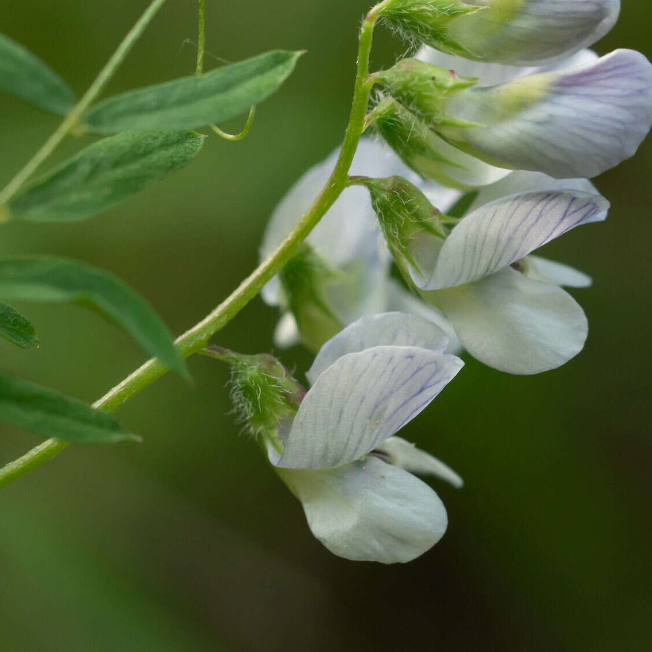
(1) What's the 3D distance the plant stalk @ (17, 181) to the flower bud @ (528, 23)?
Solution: roughly 3.3 cm
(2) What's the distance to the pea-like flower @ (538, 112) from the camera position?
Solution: roughly 9.5 cm
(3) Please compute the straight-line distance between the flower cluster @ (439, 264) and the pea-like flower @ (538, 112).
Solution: roughly 1.1 cm
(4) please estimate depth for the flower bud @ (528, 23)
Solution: roughly 9.6 cm
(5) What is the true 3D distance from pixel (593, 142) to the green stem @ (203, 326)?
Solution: roughly 2.6 cm
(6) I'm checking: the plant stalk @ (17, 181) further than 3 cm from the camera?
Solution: yes
